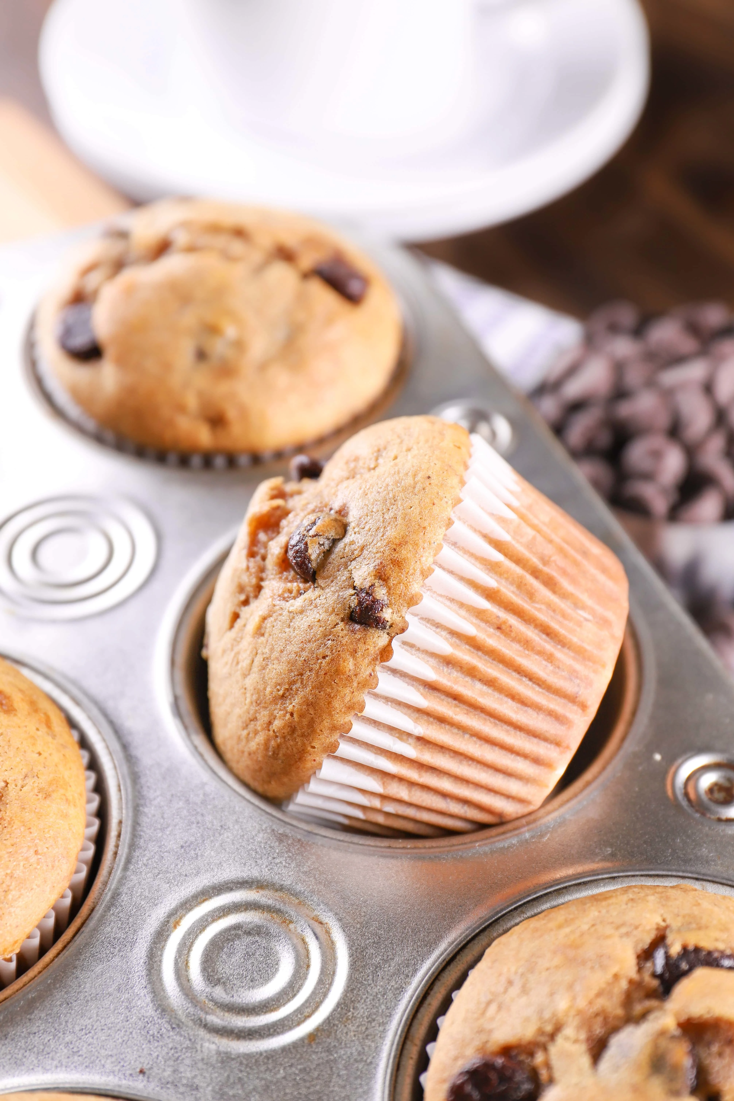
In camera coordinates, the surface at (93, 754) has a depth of 0.245 m.
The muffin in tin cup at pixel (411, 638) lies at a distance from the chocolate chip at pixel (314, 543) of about 0.020 m.
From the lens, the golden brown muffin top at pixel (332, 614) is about 0.226 m away.
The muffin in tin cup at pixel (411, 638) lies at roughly 0.224 m from the camera.
